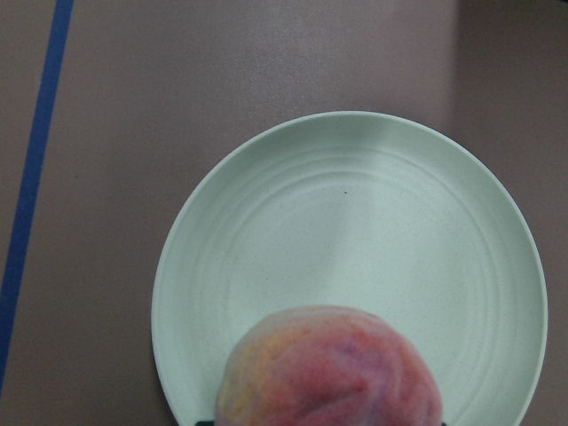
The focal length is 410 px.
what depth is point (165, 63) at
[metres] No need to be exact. About 0.26 m.
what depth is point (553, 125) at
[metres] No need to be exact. About 0.29 m.
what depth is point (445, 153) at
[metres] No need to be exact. About 0.25 m.
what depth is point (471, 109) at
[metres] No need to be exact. About 0.28 m.
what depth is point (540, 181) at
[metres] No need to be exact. About 0.28 m.
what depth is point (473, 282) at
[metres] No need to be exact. About 0.26 m.
